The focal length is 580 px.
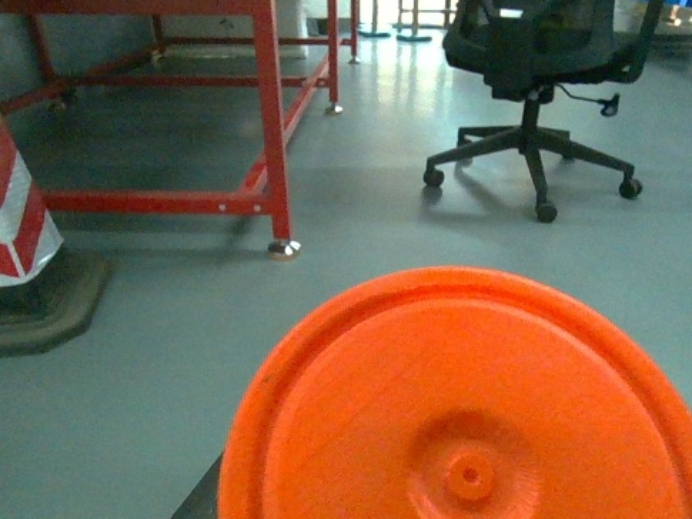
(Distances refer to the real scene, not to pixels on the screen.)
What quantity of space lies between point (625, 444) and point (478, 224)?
1556 millimetres

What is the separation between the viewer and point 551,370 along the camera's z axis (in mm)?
63

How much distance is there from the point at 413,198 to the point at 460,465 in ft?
5.590

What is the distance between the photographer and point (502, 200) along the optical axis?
1729 millimetres

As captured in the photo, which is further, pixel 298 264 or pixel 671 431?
pixel 298 264

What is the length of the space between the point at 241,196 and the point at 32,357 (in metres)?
0.551

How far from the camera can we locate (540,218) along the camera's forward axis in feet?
5.225

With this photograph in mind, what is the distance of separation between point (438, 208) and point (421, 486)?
5.382 ft

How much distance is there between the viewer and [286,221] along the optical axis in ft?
4.521

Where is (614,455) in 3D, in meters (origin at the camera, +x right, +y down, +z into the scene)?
(0.029, 0.022, 0.061)

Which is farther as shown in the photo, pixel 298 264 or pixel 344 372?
pixel 298 264

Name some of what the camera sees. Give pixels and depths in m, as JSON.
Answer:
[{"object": "capacitor", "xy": [472, 449], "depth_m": 0.063}]

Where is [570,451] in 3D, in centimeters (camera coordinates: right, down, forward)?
(2.5, 2.1, 6.1)

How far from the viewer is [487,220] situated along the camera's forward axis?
159.7 centimetres

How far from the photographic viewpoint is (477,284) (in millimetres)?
67

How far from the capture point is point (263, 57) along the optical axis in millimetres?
1187

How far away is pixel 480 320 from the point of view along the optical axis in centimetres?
6.5
